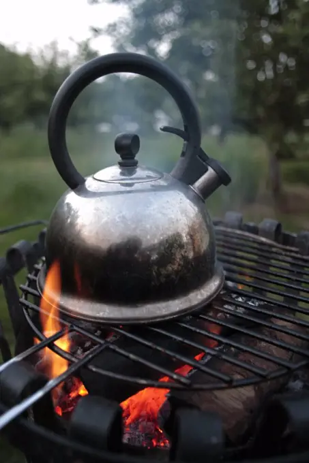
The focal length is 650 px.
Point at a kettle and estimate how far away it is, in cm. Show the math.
Location: (132, 216)
Endpoints: (126, 52), (134, 322)
Apparent size = sqrt((134 - 126)^2 + (322 - 52)^2) = 270 px
Actual size: about 29.0 cm
Depth = focal length * actual size / apparent size = 650 * 29.0 / 270 = 69.8 cm
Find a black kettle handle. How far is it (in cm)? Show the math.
Location: (105, 70)
Endpoints: (49, 116), (194, 101)
Apparent size = sqrt((194 - 49)^2 + (116 - 101)^2) = 146 px
Actual size: about 15.7 cm
Depth = focal length * actual size / apparent size = 650 * 15.7 / 146 = 69.9 cm
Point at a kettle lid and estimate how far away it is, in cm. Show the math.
Location: (127, 164)
Endpoints: (125, 133), (129, 185)
Apparent size = sqrt((129 - 125)^2 + (185 - 133)^2) = 52 px
Actual size: about 5.9 cm
Depth = focal length * actual size / apparent size = 650 * 5.9 / 52 = 73.8 cm
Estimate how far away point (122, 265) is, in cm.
67.2
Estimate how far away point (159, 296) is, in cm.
68.1
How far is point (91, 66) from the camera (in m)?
0.68
